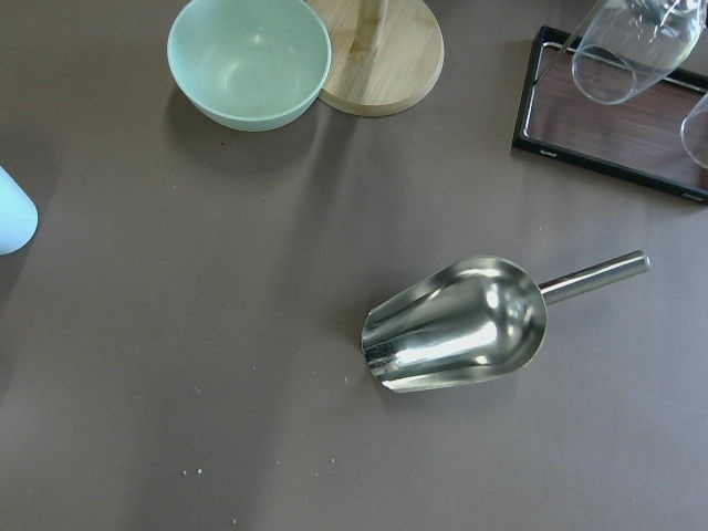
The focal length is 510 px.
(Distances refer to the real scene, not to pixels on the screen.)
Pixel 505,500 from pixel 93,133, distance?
470 mm

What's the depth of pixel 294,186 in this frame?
461 mm

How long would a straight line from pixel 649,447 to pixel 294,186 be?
382 mm

